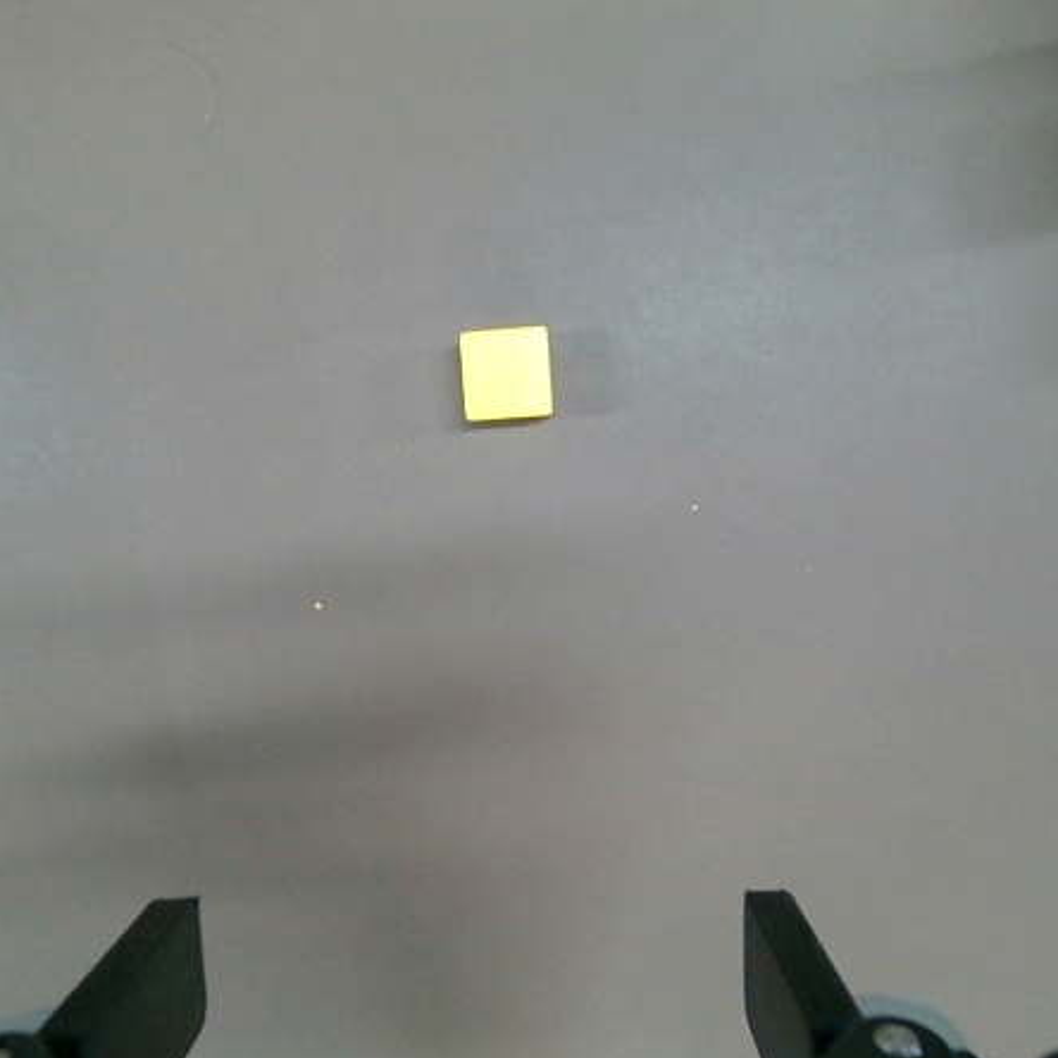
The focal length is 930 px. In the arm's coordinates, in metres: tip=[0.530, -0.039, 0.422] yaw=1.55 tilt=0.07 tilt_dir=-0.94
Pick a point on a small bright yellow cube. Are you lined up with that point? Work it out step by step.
Small bright yellow cube: pixel (506, 363)
Spot straight below the gripper: (547, 565)
Gap right in the image ~ -0.022 m
Gap up in the image ~ 0.121 m
Image right, in the arm's axes = (cos(yaw), sin(yaw)) = (cos(1.55), sin(1.55)) = (0.021, 1.000)
Image up, in the arm's axes = (-sin(yaw), cos(yaw)) = (-1.000, 0.021)
Move = gap right * image right + gap up * image up = -0.022 * (0.021, 1.000) + 0.121 * (-1.000, 0.021) = (-0.121, -0.019) m
New position = tip + move = (0.530, -0.039) + (-0.121, -0.019) = (0.409, -0.058) m
Distance to move = sqrt((-0.121)**2 + (-0.019)**2) = 0.122 m
Lined up (within 0.02 m)? 0.122 >= 0.02, so no
